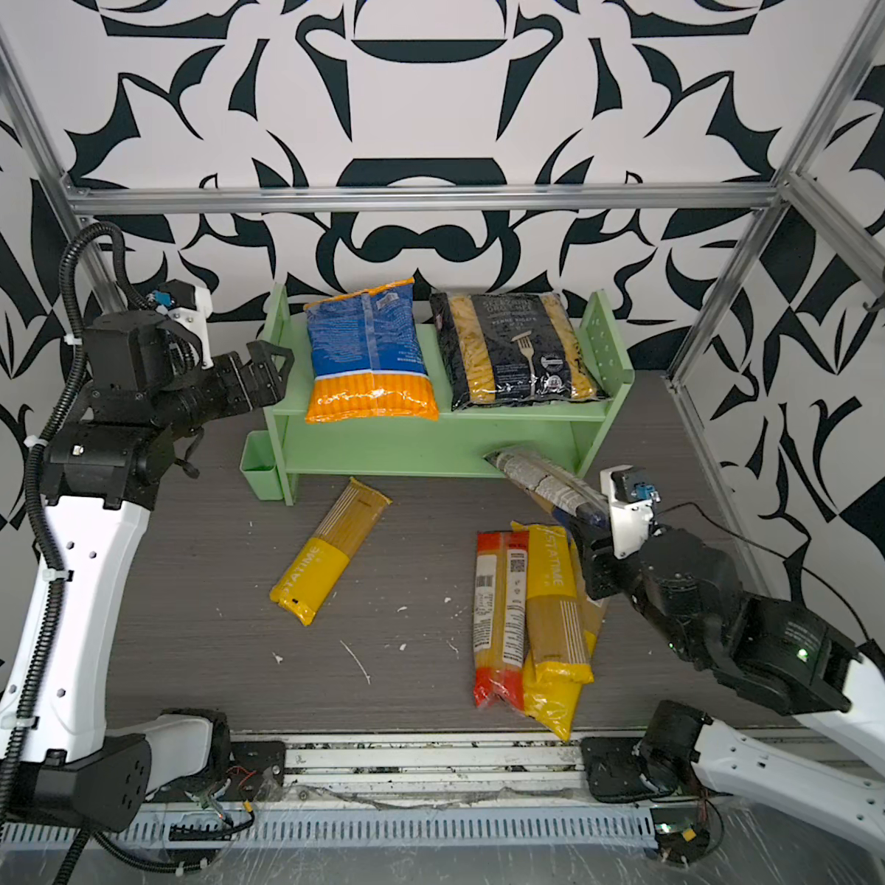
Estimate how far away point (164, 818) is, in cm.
71.8
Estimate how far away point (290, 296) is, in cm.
110.9
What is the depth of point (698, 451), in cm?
115.1
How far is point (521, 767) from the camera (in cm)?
76.2
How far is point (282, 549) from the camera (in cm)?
96.4
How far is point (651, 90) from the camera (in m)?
0.832
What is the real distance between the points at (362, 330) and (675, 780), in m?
0.697
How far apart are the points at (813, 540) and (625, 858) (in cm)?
55.7
